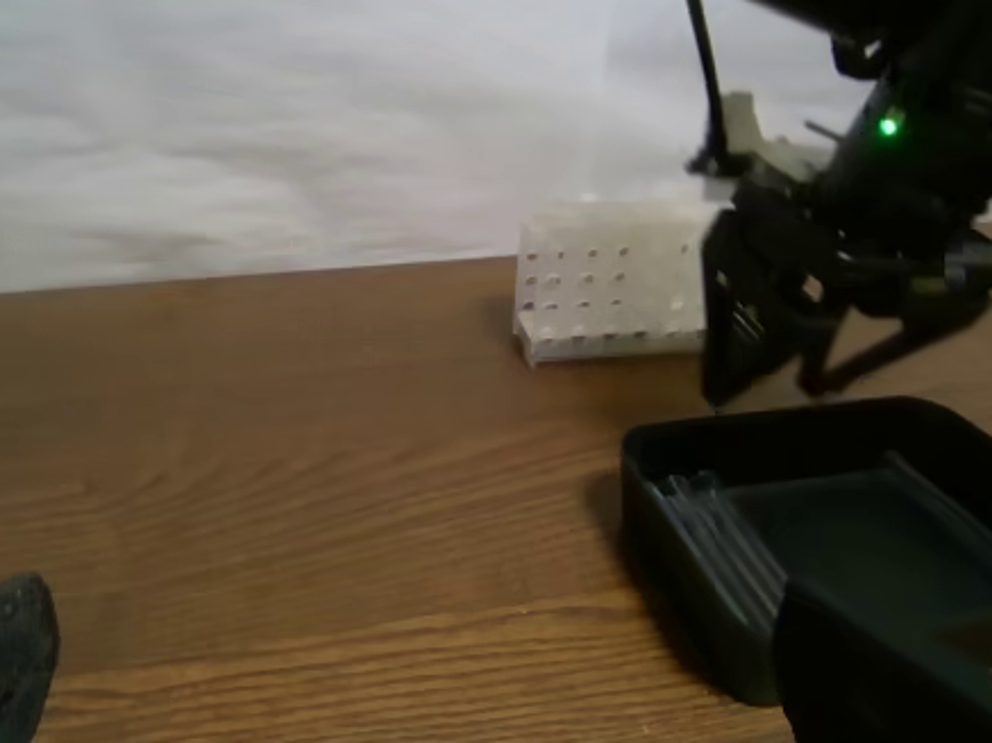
Query: Tell me how much farther the gripper must advance to line up with the rack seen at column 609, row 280. (in meters)
Result: 0.383
Query: Estimate how much forward motion is left before the fingertips come level with the tray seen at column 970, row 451. (in meters)
Result: 0.236
Query: distance left right from fingers to the tray, in meters? Use signs: + is right.
Result: 0.269
Query: In the left-right direction, how far is the rack from the fingers, in meters? Count right as positive.
Result: 0.119
